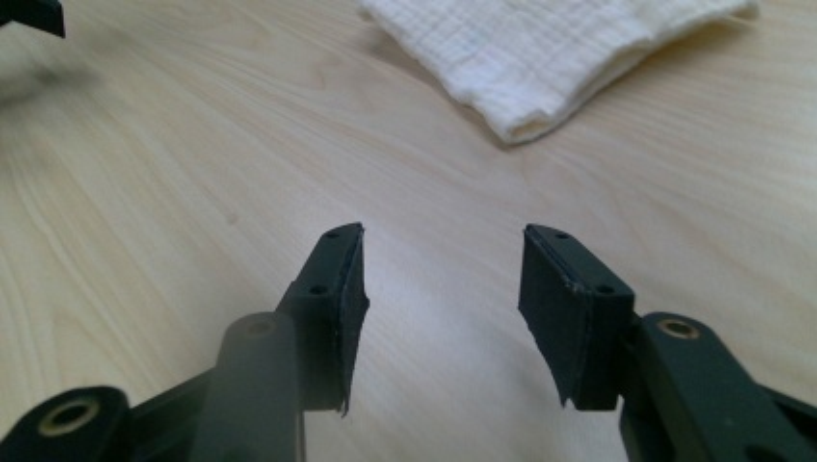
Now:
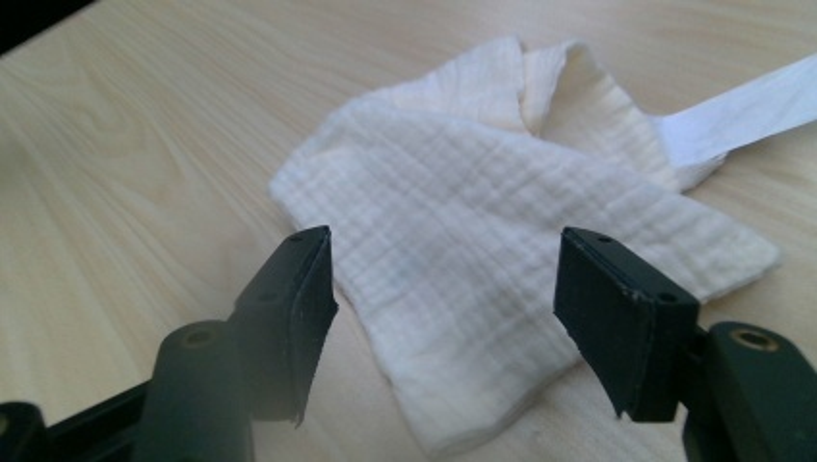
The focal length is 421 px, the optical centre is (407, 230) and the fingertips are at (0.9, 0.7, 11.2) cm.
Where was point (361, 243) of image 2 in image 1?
[438, 25]
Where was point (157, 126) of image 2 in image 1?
[239, 6]
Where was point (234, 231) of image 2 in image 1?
[323, 57]
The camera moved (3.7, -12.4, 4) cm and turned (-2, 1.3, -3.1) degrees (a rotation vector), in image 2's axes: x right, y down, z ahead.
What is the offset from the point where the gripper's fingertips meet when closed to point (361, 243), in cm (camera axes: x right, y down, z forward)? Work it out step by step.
In image 1: (438, 25)
Lens distortion: small
Without the rotation = (438, 25) rotated by (2, -1.3, 3.1) degrees = (440, 9)
Parallax in y = 9 − 243 = -234 px
Pixels from centre = 9 − 230 = -221 px
Depth = (focal length × move down − pixels from centre × move ahead) / parallax = (421 × (-12.4) − (-221) × 4) / (-234) = (-5220.4 − (-884)) / (-234) = -4336.4 / (-234) = 18.5 cm
Right of the camera = (x − centre x) × depth / focal length = (361 − 407) × 18.5 / 421 = -2.0 cm
Down from the camera = (y − centre y) × depth / focal length = (243 − 230) × 18.5 / 421 = 0.6 cm
Offset = (right, down, depth) − fingertips = (-2.0, 0.6, 18.5) − (0.9, 0.7, 11.2) = (-2.9, -0.1, 7.3) cm
Between the fingers? no
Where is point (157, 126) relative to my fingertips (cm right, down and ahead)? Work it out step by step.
In image 1: (239, 6)
Lens distortion: small
Without the rotation = (239, 6) rotated by (2, -1.3, 3.1) degrees = (238, -25)
Parallax in y = -25 − 126 = -151 px
Pixels from centre = -25 − 230 = -255 px
Depth = (focal length × move down − pixels from centre × move ahead) / parallax = (421 × (-12.4) − (-255) × 4) / (-151) = (-5220.4 − (-1020)) / (-151) = -4200.4 / (-151) = 27.8 cm
Right of the camera ≈ -16.7 cm
Down from the camera ≈ -7.0 cm
Offset = (right, down, depth) − fingertips = (-16.7, -7.0, 27.8) − (0.9, 0.7, 11.2) = (-17.6, -7.7, 16.6) cm
Between the fingers? no
